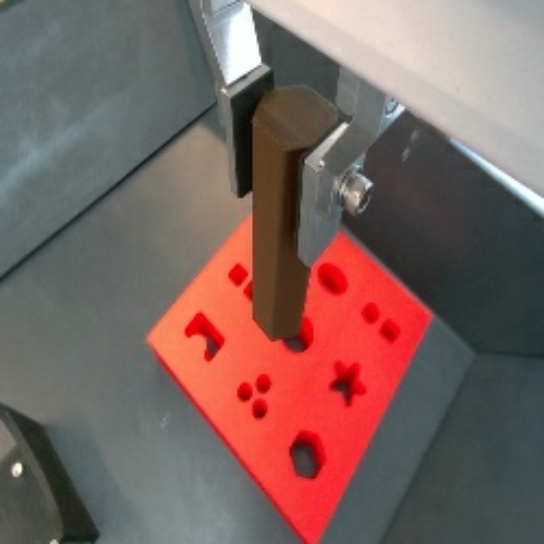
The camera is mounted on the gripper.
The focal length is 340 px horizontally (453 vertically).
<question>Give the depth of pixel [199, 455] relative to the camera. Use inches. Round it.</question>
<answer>15 inches</answer>
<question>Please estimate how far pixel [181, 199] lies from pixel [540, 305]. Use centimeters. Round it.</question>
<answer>45 centimeters</answer>
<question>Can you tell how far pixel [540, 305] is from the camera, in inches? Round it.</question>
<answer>14 inches</answer>
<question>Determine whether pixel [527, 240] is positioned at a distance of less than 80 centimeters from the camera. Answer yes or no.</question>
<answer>yes</answer>
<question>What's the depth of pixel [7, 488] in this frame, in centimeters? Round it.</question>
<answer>34 centimeters</answer>
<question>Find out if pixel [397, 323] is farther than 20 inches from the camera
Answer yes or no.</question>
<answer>no</answer>
